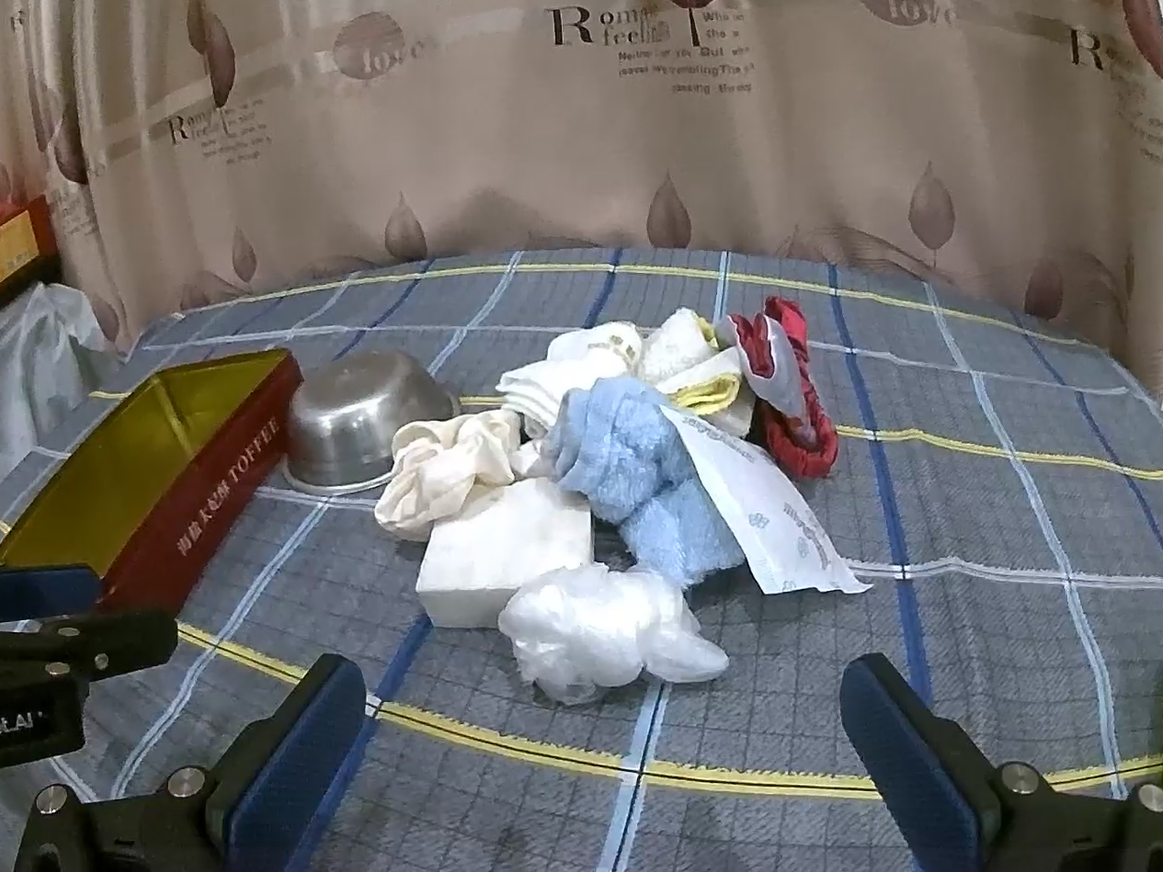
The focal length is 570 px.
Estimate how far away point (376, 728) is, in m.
0.193
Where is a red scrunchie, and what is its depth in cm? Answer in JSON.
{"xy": [796, 413], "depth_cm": 25.2}
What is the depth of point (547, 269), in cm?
51.9
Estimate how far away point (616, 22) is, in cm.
37.9
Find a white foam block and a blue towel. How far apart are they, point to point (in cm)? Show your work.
White foam block: at (507, 551), depth ≈ 22.7 cm
Blue towel: at (635, 459), depth ≈ 23.1 cm
Difference in the image plane ≈ 6.4 cm
Depth difference = 23.1 − 22.7 = 0.4 cm
Distance = √(difference in the image plane² + depth difference²) = √(6.4² + 0.4²) = 6.4 cm
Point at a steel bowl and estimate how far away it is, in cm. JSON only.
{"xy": [364, 423], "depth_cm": 30.6}
